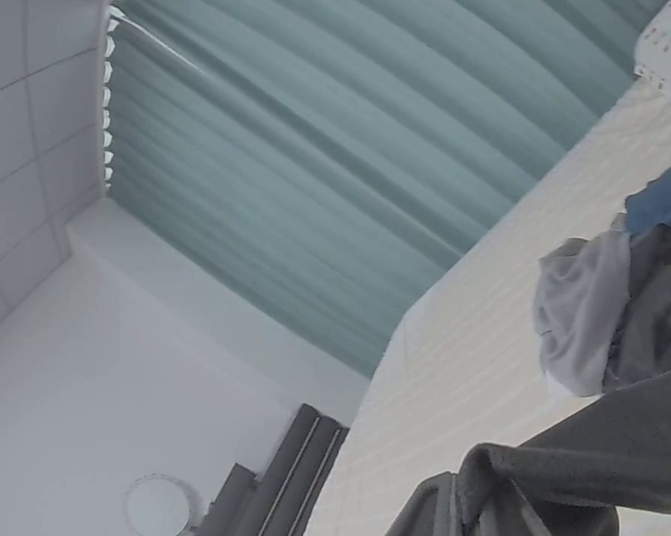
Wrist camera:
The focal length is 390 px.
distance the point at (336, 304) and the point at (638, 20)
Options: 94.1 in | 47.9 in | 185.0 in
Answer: 94.1 in
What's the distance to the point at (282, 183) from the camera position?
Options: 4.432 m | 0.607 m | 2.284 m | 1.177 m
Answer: 2.284 m
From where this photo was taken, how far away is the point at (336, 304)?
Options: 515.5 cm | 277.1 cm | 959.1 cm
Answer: 277.1 cm
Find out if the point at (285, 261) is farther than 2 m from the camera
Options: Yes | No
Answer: Yes
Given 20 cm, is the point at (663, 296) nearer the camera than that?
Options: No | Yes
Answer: No
